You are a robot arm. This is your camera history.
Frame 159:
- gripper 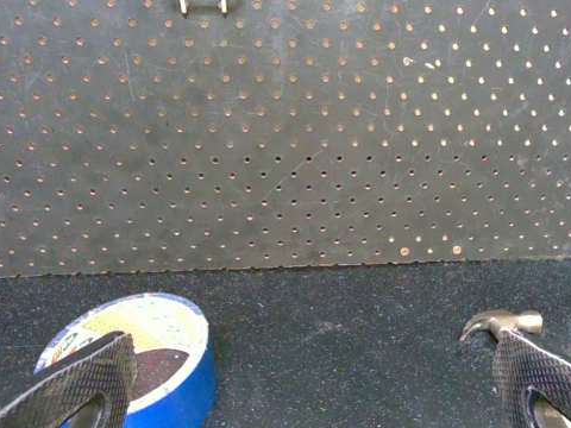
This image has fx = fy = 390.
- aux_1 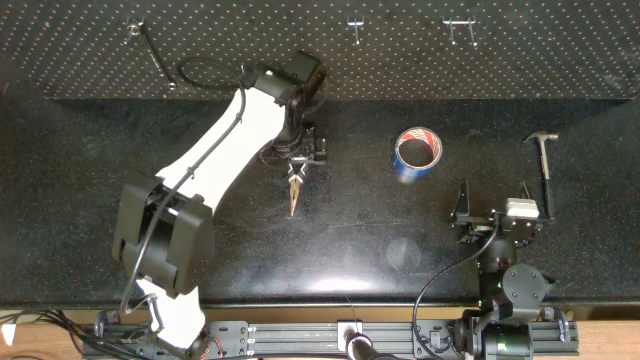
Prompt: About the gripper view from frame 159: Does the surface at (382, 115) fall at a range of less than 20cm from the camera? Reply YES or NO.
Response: NO

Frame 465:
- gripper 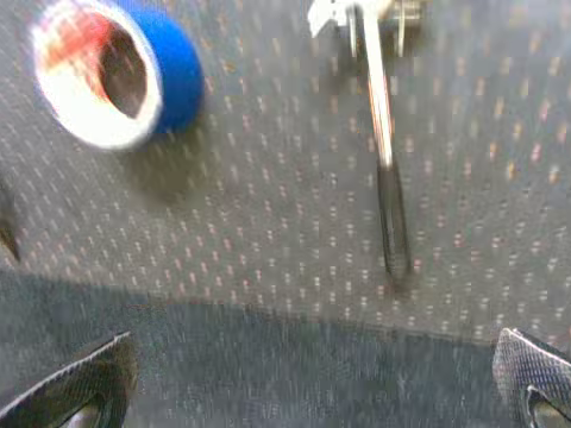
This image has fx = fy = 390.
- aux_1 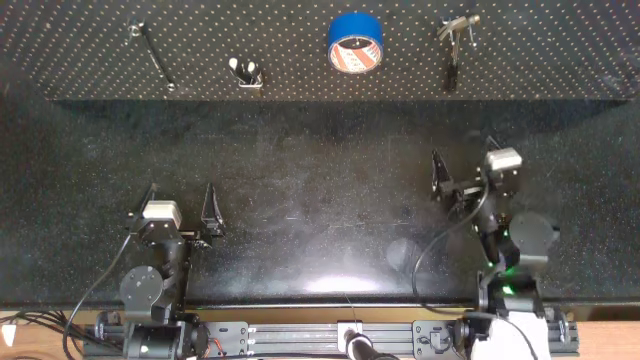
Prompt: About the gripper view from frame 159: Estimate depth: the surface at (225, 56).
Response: 31.1cm

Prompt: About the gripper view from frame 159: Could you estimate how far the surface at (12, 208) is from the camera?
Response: 36.2cm

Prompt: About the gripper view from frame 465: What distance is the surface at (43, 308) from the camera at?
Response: 39.1cm

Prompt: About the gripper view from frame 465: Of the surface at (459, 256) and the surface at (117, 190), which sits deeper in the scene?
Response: the surface at (117, 190)

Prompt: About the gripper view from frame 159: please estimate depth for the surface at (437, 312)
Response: 32.5cm

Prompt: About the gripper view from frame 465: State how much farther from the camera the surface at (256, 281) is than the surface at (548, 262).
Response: 9.2cm

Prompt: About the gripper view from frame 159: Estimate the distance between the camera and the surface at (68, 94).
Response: 32.4cm

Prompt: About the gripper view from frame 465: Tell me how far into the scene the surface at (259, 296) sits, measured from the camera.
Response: 35.2cm

